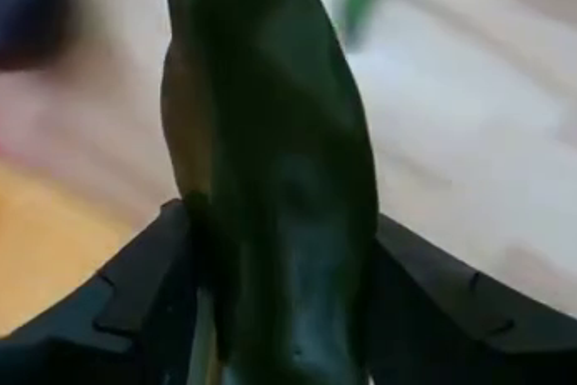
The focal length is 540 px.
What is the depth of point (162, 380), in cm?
7.0
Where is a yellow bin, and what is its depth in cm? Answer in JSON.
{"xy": [5, 242], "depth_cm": 26.8}
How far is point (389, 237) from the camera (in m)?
0.087
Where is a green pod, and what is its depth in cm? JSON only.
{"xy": [265, 124], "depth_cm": 8.4}
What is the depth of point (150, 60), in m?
0.258
